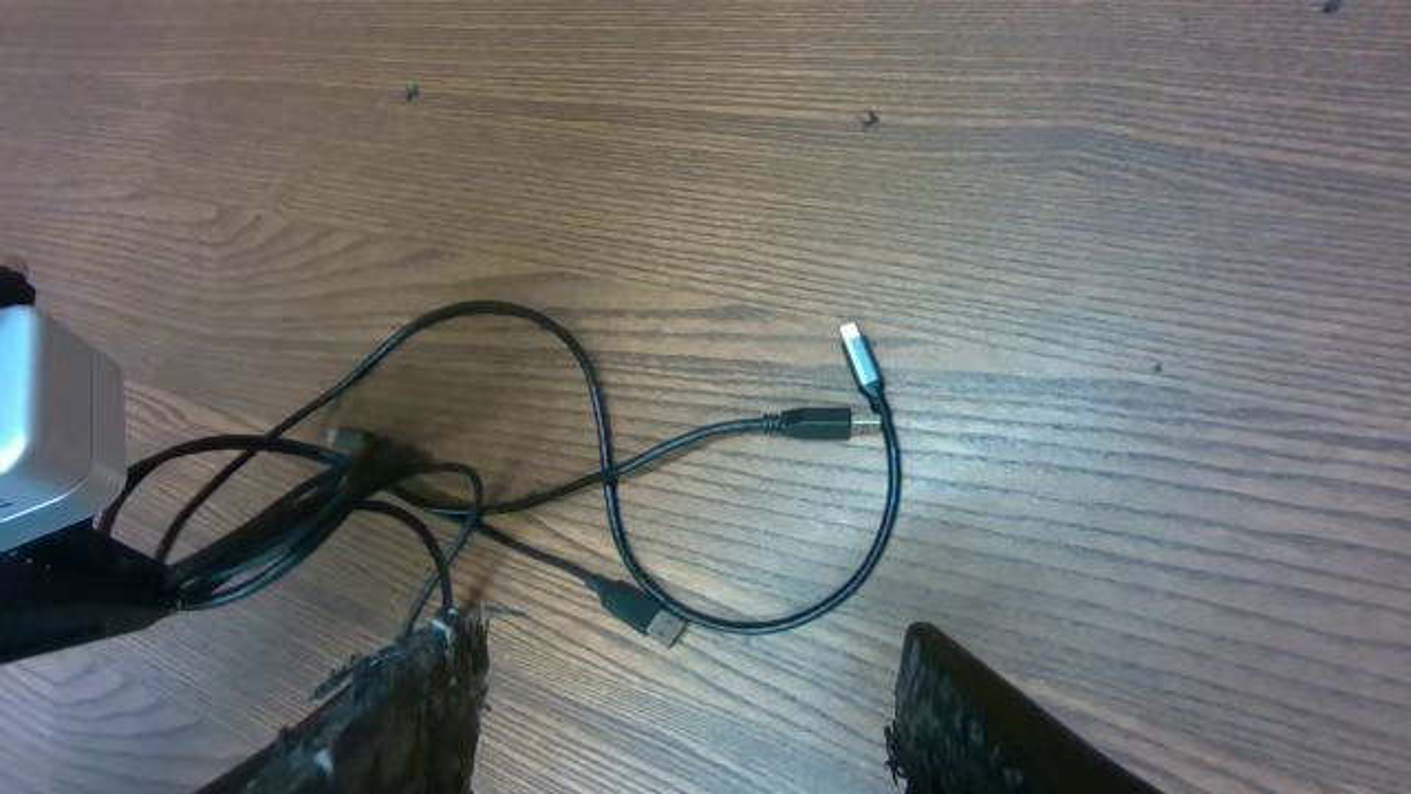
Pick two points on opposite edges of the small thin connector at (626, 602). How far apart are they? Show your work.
Real span ≈ 4.6 cm
Edge pixels: (594, 580), (678, 637)
Span in the image = sqrt((678 - 594)^2 + (637 - 580)^2) = 102 px
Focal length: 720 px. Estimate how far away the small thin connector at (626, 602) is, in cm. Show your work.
Distance = focal length * real span / span in the image = 720 * 4.6 / 102 = 32.5 cm
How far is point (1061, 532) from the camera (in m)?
0.272
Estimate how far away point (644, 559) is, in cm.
32.4
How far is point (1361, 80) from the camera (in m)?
0.267
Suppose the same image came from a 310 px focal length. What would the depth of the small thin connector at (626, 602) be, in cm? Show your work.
Distance = focal length * real span / span in the image = 310 * 4.6 / 102 = 14.0 cm
